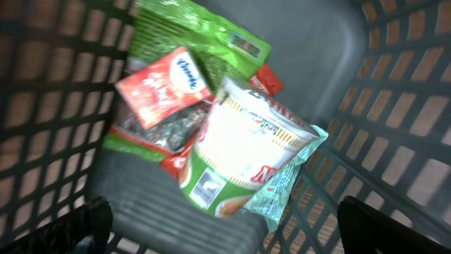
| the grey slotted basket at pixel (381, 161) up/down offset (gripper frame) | down: 0.9 in |
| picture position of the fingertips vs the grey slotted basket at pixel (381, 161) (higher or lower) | lower |
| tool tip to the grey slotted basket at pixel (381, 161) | 5.3 in |
